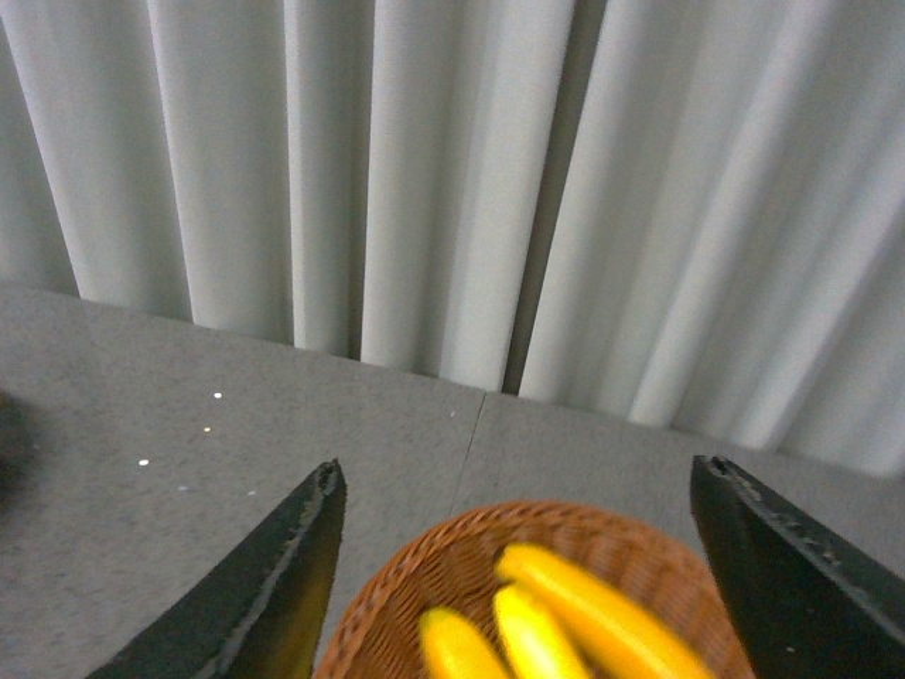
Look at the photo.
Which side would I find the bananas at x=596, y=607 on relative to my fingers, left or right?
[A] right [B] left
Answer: [A] right
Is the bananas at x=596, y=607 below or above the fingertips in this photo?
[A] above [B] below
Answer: [B] below
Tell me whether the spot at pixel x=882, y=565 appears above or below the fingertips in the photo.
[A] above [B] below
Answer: [B] below
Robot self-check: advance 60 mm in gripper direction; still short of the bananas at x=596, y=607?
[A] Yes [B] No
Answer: [A] Yes
